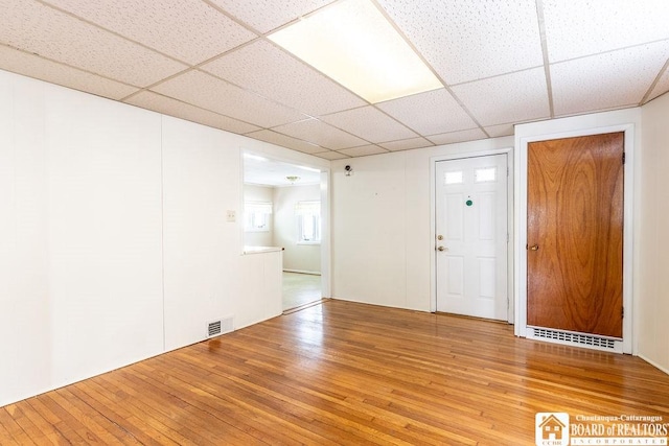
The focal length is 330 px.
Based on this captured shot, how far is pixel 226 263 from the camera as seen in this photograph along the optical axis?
3.88m

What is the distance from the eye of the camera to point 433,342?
3.54 m

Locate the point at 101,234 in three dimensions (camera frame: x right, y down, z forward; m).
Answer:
(-2.00, 0.10, 2.82)

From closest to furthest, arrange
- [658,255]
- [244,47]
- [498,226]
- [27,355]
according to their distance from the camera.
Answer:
[244,47], [27,355], [658,255], [498,226]

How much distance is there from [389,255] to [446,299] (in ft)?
3.41

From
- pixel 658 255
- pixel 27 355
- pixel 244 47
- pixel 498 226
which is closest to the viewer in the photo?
pixel 244 47

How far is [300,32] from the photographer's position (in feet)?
6.95

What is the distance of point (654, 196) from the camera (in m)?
2.94

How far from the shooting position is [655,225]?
9.60 feet

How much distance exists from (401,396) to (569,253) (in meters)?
2.40

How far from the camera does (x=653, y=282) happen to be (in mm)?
2949

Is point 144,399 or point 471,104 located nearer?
point 144,399

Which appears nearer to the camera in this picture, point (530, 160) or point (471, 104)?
point (471, 104)

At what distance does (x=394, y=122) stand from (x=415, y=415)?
9.04ft

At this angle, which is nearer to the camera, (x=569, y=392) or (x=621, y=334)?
(x=569, y=392)

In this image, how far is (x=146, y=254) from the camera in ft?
10.3

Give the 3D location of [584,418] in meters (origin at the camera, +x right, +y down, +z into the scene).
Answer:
(1.62, 1.27, 2.13)

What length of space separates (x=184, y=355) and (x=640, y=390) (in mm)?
3832

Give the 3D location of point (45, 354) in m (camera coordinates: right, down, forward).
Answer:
(-2.19, 1.00, 2.49)

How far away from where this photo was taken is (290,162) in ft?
15.9

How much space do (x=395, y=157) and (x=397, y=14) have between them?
333 cm

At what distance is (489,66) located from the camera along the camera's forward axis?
2293 millimetres

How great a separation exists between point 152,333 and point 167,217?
1130mm
